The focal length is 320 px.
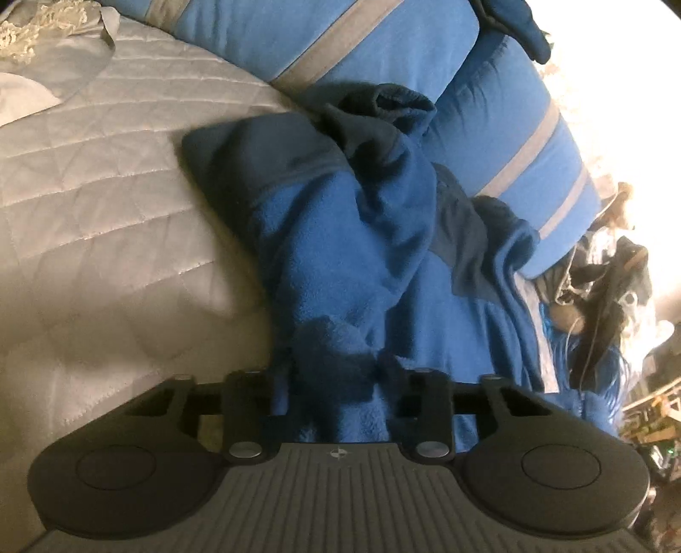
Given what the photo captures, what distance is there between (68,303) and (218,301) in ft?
0.32

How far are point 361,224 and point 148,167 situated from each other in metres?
0.18

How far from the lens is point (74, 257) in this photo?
0.442 ft

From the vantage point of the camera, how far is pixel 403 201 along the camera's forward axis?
28.3 centimetres

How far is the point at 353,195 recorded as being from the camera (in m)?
0.27

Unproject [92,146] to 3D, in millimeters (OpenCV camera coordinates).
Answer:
(-180, -100, 165)

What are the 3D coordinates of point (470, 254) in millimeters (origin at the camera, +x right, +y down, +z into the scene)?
(195, -39, 424)

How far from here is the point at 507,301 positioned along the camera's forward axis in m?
0.44

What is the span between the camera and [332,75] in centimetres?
32.5

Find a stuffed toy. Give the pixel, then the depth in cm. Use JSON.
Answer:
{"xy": [604, 294], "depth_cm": 66.4}

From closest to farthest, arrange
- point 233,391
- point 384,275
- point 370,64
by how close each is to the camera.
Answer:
point 233,391 → point 384,275 → point 370,64

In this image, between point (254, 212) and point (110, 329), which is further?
point (254, 212)

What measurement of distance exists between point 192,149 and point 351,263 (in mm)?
162

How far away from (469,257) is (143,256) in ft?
1.32

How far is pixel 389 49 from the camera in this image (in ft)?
1.01

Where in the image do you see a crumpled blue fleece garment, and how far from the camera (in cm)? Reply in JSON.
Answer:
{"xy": [341, 238], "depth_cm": 22.8}

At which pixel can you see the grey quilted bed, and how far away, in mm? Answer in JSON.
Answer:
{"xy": [106, 192], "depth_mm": 165}

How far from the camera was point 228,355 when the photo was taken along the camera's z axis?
0.18 metres

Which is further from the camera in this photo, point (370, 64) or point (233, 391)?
point (370, 64)

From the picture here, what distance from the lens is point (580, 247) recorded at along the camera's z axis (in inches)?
27.63
